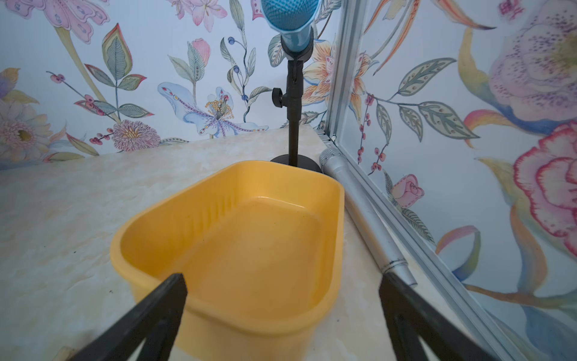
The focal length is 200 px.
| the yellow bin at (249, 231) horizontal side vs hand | left |
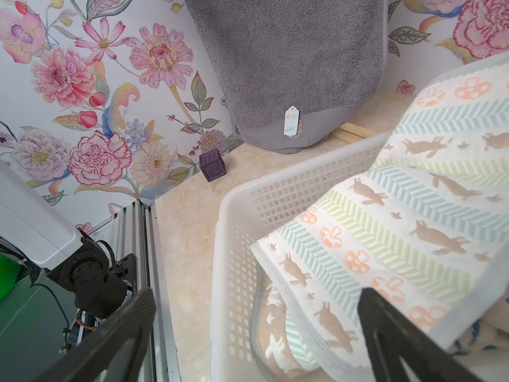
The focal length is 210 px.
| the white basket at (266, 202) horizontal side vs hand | right |
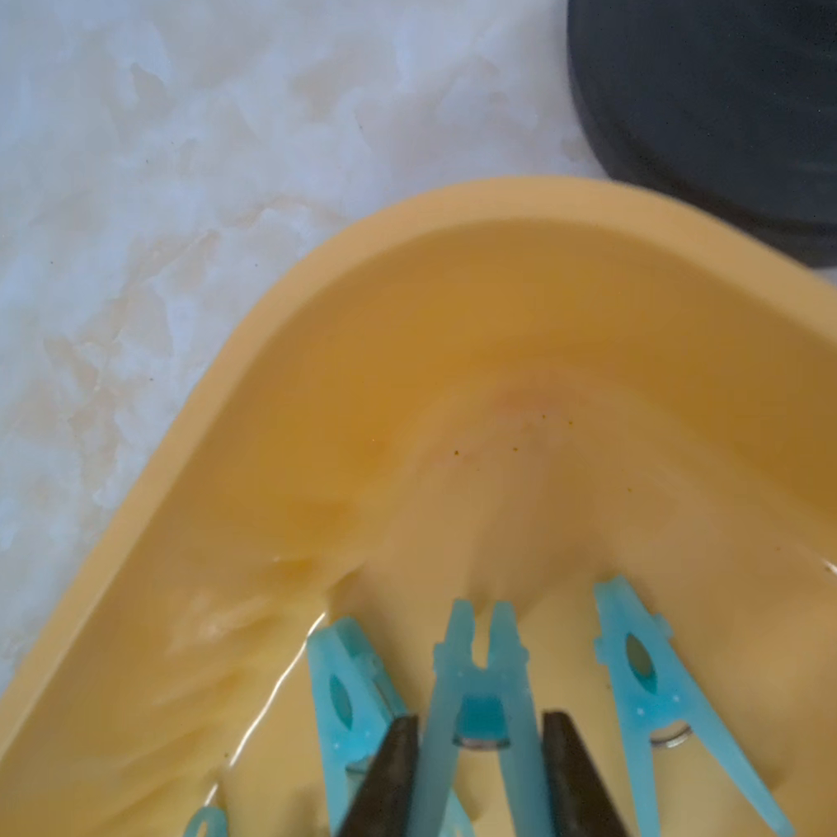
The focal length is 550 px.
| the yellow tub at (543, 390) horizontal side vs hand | right |
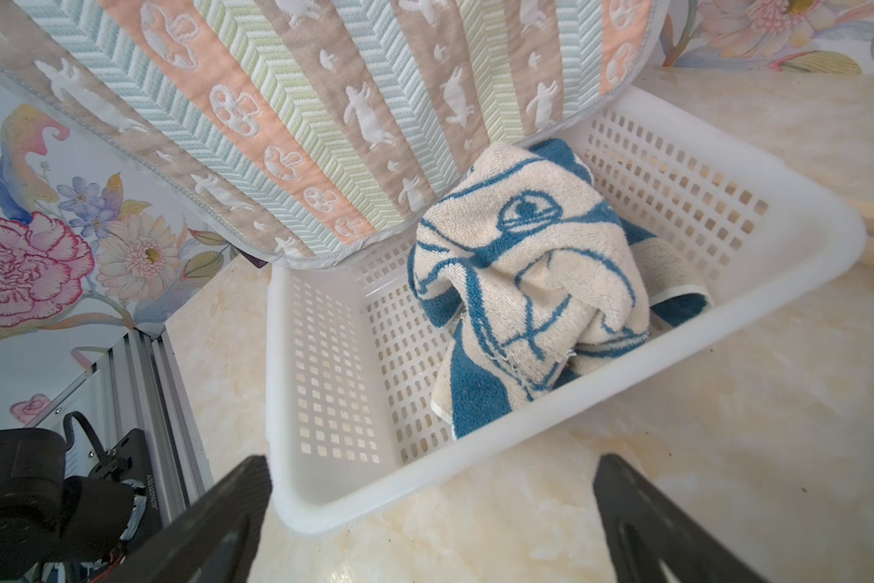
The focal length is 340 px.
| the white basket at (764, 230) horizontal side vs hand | right |
